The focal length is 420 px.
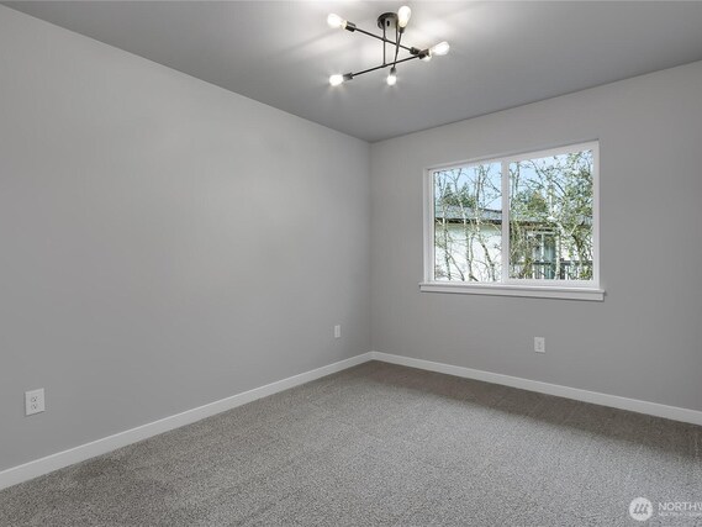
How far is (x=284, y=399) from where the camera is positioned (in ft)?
10.7

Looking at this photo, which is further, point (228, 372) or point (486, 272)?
point (486, 272)

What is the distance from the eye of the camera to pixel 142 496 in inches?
76.6

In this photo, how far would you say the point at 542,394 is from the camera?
3299mm

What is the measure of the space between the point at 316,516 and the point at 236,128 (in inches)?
101

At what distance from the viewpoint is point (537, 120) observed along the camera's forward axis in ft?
10.9

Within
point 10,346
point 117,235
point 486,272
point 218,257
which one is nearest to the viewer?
point 10,346

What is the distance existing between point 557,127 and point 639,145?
57 cm

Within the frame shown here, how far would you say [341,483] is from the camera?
6.75 ft

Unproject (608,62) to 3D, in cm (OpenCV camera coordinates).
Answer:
(162, -126, 264)

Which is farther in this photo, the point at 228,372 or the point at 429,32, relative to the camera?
the point at 228,372

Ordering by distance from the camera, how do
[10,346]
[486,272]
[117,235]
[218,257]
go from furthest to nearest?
[486,272] → [218,257] → [117,235] → [10,346]

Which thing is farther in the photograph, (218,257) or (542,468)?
(218,257)

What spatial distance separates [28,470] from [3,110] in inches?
70.5

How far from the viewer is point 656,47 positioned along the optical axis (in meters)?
2.46

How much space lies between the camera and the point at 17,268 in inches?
81.4

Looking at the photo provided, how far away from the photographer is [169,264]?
271 centimetres

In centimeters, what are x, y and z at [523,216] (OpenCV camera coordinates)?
(146, -40, 355)

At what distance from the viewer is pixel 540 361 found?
3.35 metres

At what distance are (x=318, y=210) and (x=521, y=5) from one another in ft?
7.35

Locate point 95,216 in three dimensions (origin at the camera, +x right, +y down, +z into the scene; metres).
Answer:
(-1.44, -0.26, 2.35)

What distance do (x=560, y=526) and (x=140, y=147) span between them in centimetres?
292

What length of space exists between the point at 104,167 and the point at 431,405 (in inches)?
105
